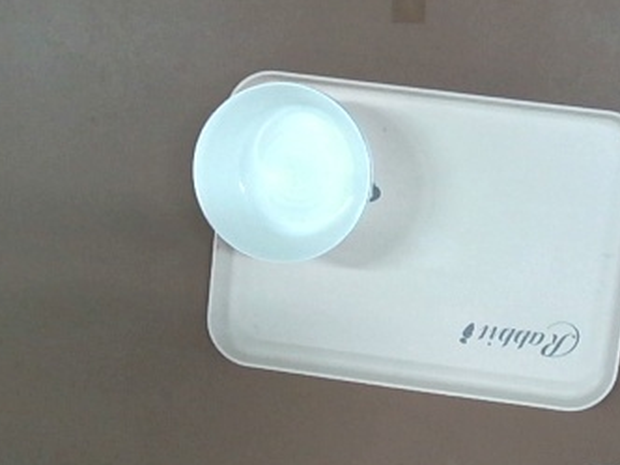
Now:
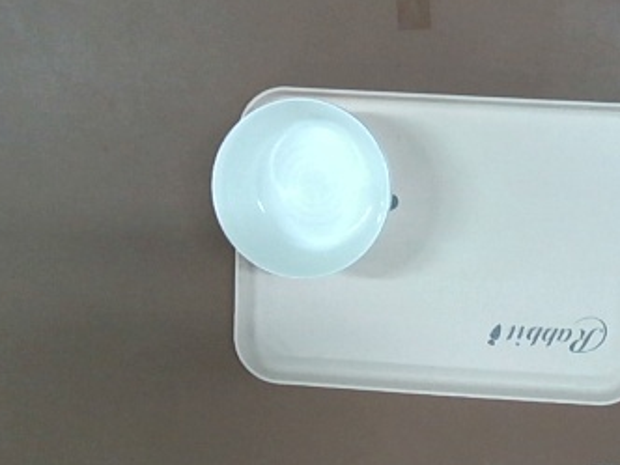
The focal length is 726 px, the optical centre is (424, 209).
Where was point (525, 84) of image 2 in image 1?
[514, 85]
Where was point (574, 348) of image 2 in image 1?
[545, 352]
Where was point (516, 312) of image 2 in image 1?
[490, 312]
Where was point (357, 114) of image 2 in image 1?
[344, 103]
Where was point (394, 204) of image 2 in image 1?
[375, 195]
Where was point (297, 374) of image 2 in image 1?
[268, 358]
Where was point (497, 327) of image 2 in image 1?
[470, 326]
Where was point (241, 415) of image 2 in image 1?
[209, 395]
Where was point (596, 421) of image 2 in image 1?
[562, 426]
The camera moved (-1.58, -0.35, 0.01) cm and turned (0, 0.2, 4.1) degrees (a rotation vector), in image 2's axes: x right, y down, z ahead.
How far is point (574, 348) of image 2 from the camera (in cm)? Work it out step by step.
In image 1: (545, 352)
Lens distortion: small
With the camera's turn undone = (545, 352) rotated by (0, -0.2, -4.1) degrees = (552, 343)
Shift in x = 552 - 574 = -22 px
Pixels from centre = 552 - 424 = 128 px
Depth = (focal length * move right - pixels from centre * move ahead) / shift = (726 * (-1.58) - 128 * 0.01) / (-22) = (-1147.08 - 1.28) / (-22) = -1148.36 / (-22) = 52.2 cm
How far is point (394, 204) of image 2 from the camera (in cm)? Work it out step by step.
In image 1: (375, 195)
Lens distortion: small
With the camera's turn undone = (375, 195) rotated by (0, -0.2, -4.1) degrees = (372, 199)
Shift in x = 372 - 394 = -22 px
Pixels from centre = 372 - 424 = -52 px
Depth = (focal length * move right - pixels from centre * move ahead) / shift = (726 * (-1.58) - (-52) * 0.01) / (-22) = (-1147.08 - (-0.52)) / (-22) = -1146.56 / (-22) = 52.1 cm
